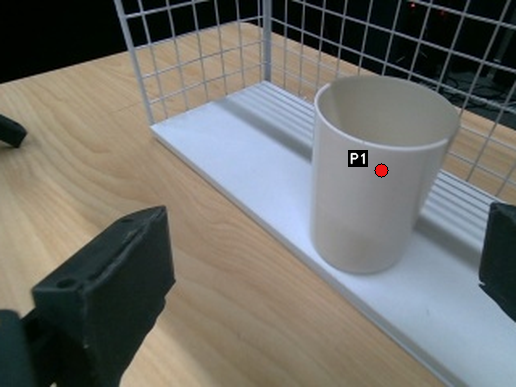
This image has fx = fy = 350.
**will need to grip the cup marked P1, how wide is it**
62 millimeters

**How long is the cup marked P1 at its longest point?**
114 millimeters

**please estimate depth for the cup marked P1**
159 millimeters

